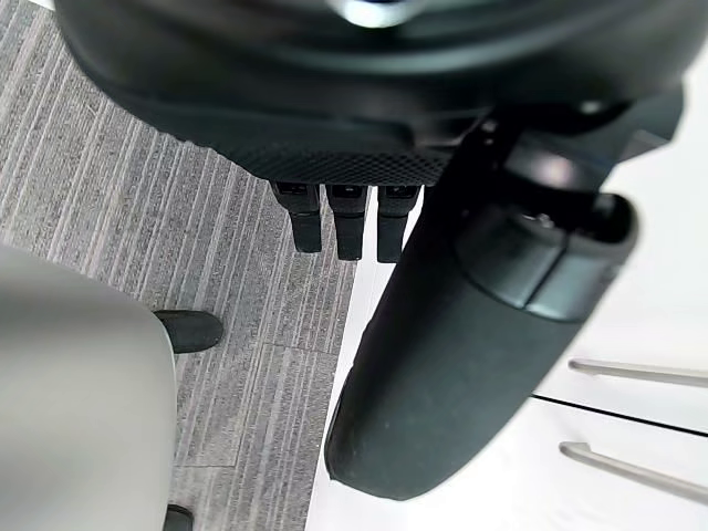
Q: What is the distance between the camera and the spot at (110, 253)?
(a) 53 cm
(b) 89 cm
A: (a)
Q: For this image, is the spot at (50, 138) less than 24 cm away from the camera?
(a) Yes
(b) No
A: (b)
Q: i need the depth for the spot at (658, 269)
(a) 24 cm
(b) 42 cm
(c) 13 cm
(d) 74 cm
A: (a)
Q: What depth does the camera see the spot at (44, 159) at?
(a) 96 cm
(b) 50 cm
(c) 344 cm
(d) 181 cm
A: (b)
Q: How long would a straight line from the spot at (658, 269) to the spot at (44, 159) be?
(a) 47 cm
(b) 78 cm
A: (b)
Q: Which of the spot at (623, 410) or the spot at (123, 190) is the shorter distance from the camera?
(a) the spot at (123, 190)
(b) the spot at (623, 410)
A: (b)
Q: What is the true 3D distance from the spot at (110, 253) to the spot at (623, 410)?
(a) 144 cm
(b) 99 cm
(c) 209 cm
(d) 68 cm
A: (d)
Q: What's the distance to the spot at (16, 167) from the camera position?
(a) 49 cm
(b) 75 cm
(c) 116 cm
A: (a)
